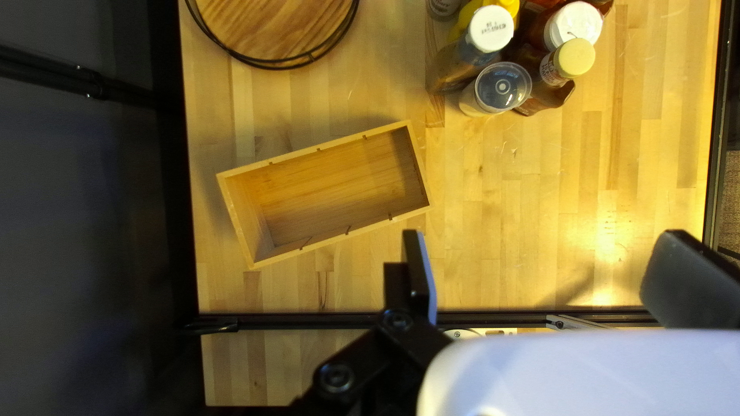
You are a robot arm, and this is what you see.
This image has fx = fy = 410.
1. distance camera the surface at (198, 22)
A) 55.0 cm B) 87.2 cm
A
2. Tell me how far it is between the surface at (300, 125) and the surface at (198, 22).
A) 9.1 cm B) 19.0 cm C) 13.1 cm D) 27.5 cm
B
3. Estimate the camera's range to the surface at (246, 121).
A) 32.7 cm B) 110.2 cm C) 60.1 cm
C
